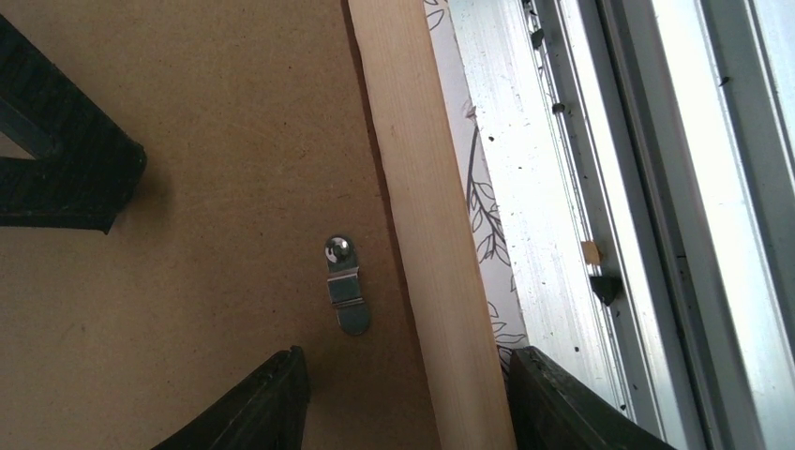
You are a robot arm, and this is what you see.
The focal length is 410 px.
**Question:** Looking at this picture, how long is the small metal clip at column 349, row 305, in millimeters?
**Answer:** I'd say 26 millimeters.

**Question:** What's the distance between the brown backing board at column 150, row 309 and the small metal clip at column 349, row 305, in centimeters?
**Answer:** Around 5.8 centimeters.

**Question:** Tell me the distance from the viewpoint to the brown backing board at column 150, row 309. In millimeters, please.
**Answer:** The camera is 113 millimeters from the brown backing board at column 150, row 309.

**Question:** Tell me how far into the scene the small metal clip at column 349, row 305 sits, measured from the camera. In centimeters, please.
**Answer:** It's 10.3 centimeters away.

